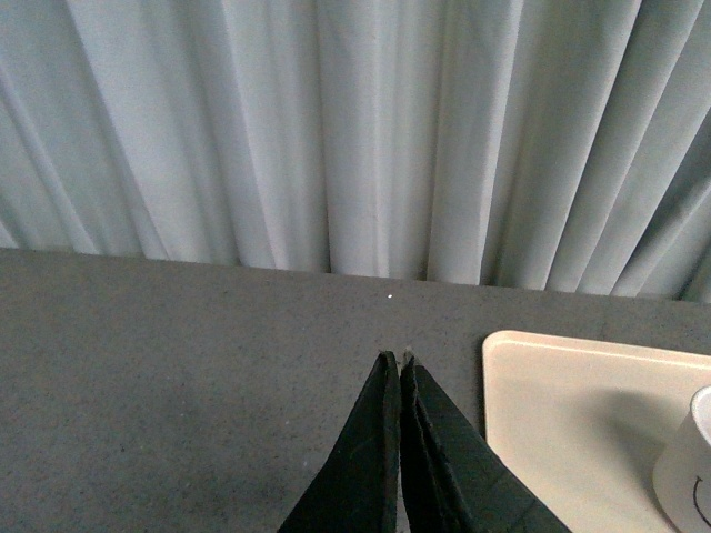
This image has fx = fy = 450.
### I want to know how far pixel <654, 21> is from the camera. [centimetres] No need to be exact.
38 cm

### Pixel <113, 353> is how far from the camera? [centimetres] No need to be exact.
47 cm

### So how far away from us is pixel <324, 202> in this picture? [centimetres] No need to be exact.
58 cm

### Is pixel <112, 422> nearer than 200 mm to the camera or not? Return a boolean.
false

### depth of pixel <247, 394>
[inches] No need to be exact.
17 in

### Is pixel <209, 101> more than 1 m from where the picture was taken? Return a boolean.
false

